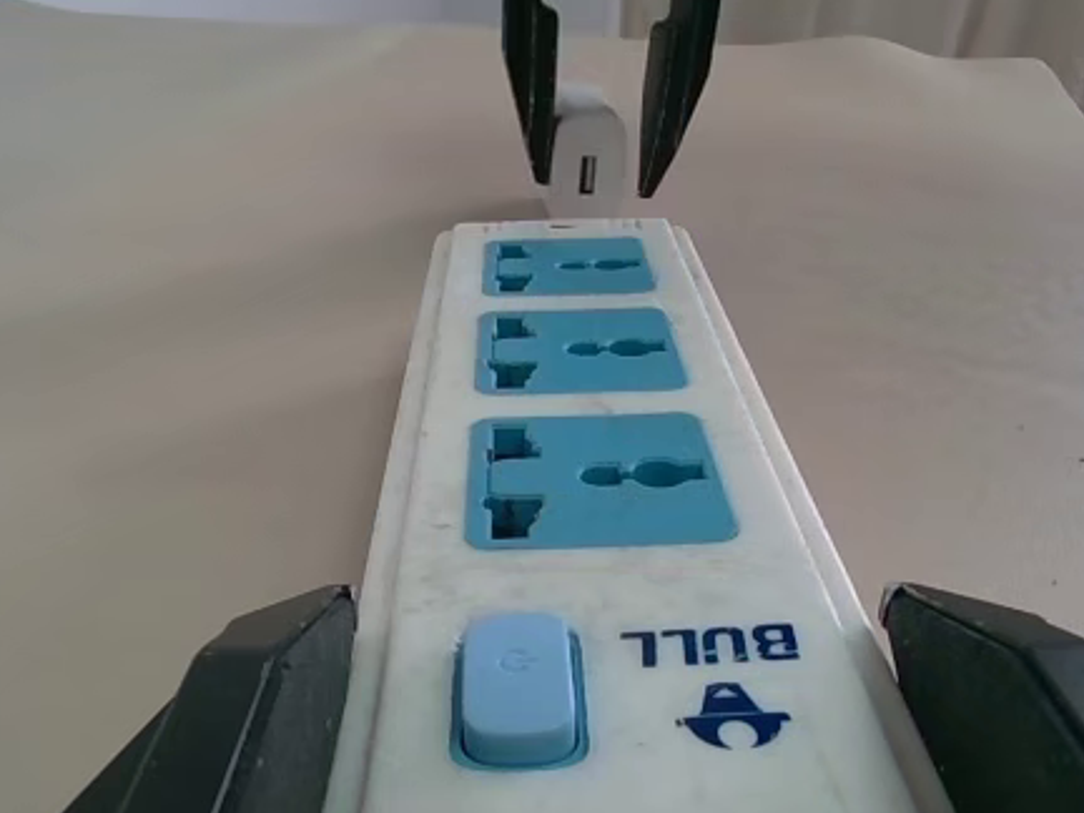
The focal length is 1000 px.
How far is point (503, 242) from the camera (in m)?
0.22
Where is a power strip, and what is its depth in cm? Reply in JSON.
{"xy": [636, 779], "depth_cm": 8.9}
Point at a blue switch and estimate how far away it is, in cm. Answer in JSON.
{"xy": [518, 671], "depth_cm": 9.6}
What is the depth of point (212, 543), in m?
0.18
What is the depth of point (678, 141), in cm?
27.8
